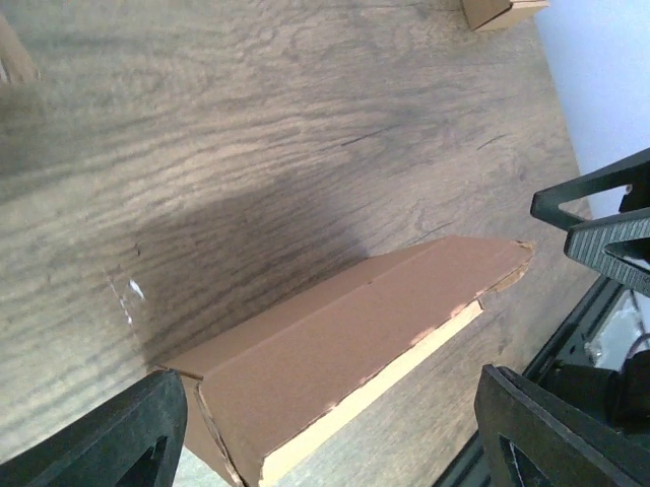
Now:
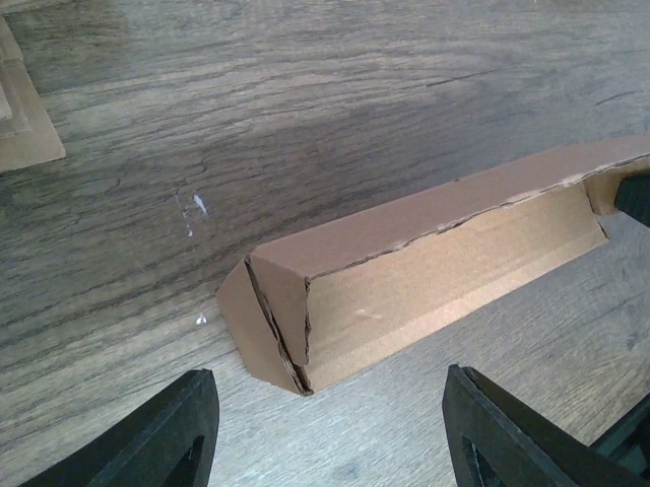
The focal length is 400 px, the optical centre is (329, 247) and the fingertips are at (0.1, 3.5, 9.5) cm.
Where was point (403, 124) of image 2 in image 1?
[322, 184]
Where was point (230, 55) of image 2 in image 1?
[155, 131]
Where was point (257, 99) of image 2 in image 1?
[186, 175]
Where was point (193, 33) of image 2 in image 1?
[115, 111]
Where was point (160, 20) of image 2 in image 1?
[78, 98]
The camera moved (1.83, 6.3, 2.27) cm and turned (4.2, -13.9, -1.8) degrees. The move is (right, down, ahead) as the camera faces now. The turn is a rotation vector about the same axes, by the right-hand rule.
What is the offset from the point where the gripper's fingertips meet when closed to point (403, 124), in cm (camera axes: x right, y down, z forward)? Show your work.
Match in image 1: (322, 184)
Lens distortion: small
With the camera's turn undone = (322, 184) rotated by (-4.2, 13.9, 1.8) degrees = (422, 214)
Disparity in y = 214 − 124 = 90 px
Pixels from centre = 214 − 247 = -33 px
Depth = (focal length × move down − pixels from centre × move ahead) ÷ disparity = (400 × 6.3 − (-33) × 2.27) ÷ 90 = (2520 − (-74.91)) ÷ 90 = 2594.91 ÷ 90 = 28.8 cm
Right of the camera = (x − centre x) × depth ÷ focal length = (403 − 329) × 28.8 ÷ 400 = 5.3 cm
Down from the camera = (y − centre y) × depth ÷ focal length = (124 − 247) × 28.8 ÷ 400 = -8.9 cm
Offset = (right, down, depth) − fingertips = (5.3, -8.9, 28.8) − (0.1, 3.5, 9.5) = (5.2, -12.4, 19.3) cm
Would the fingertips close on that exact spot? no
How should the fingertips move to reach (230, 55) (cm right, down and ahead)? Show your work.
Match in image 1: (155, 131)
Lens distortion: small
With the camera's turn undone = (155, 131) rotated by (-4.2, 13.9, 1.8) degrees = (266, 166)
Disparity in y = 166 − 55 = 111 px
Pixels from centre = 166 − 247 = -81 px
Depth = (focal length × move down − pixels from centre × move ahead) ÷ disparity = (400 × 6.3 − (-81) × 2.27) ÷ 111 = (2520 − (-183.87)) ÷ 111 = 2703.87 ÷ 111 = 24.4 cm
Right of the camera ≈ -6.1 cm
Down from the camera ≈ -11.8 cm
Offset = (right, down, depth) − fingertips = (-6.1, -11.8, 24.4) − (0.1, 3.5, 9.5) = (-6.2, -15.3, 14.9) cm
Would the fingertips close on that exact spot? no
